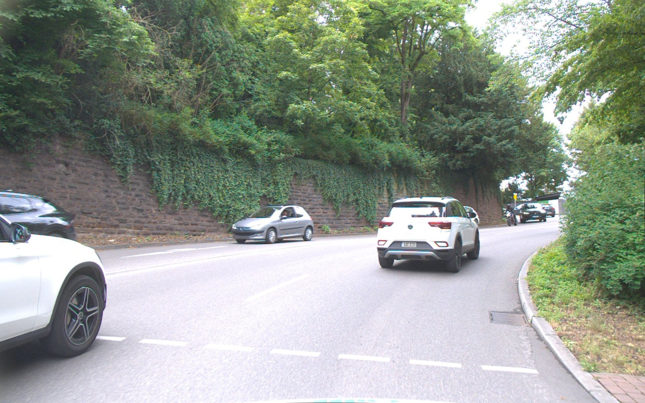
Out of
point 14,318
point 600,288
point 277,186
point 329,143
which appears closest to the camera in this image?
point 14,318

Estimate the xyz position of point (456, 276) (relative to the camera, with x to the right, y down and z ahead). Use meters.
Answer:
(2.59, 1.51, 10.93)

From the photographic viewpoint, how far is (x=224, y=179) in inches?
931

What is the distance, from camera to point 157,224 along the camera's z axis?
20.6 meters

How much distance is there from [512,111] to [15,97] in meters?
34.9

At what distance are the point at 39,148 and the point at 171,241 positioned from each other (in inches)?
208

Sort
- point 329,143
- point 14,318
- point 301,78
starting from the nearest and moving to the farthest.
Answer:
point 14,318
point 301,78
point 329,143

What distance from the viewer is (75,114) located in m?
19.2

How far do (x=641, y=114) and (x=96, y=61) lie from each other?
16595mm

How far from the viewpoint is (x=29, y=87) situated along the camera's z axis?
15.3 metres

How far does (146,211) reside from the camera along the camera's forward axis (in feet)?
66.4

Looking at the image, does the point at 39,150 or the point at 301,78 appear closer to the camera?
the point at 39,150

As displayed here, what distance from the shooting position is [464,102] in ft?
127

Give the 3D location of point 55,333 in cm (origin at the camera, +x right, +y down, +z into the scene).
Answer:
(-237, 112, 474)

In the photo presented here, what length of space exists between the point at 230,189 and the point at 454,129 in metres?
18.2

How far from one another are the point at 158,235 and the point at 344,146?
13.0m

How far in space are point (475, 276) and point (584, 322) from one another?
14.3 feet

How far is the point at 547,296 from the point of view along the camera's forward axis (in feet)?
26.0

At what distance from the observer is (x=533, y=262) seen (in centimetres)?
1149

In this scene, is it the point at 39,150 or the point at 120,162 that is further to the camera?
the point at 120,162

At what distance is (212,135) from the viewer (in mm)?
22855

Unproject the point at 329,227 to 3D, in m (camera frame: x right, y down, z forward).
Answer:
(0.09, 1.44, 28.29)

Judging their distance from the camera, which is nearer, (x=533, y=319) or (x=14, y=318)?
(x=14, y=318)
